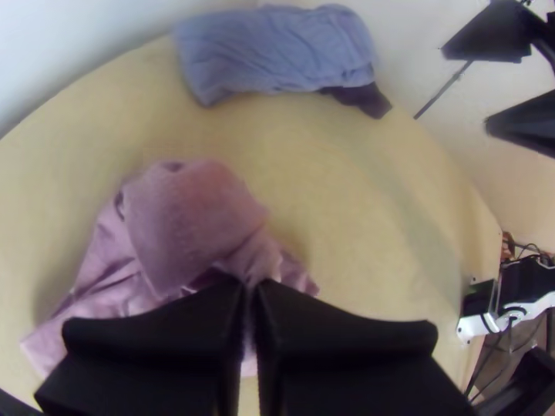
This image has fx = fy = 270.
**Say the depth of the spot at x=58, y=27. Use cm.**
Around 27.0 centimeters.

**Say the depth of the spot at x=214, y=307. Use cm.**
Around 6.4 centimeters.

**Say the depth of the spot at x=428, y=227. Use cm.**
Around 35.8 centimeters.

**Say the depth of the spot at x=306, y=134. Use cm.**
Around 34.1 centimeters.

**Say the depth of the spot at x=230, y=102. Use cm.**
Around 32.2 centimeters.

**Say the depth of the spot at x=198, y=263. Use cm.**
Around 10.7 centimeters.

